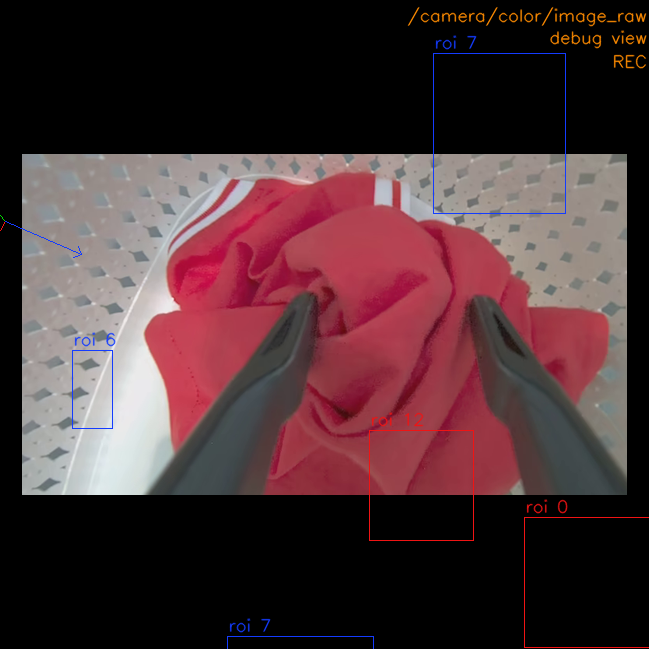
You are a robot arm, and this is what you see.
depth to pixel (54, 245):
13 cm
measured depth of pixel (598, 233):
13 cm
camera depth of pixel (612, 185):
11 cm
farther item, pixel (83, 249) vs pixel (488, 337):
pixel (83, 249)
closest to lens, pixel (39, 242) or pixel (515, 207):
pixel (39, 242)
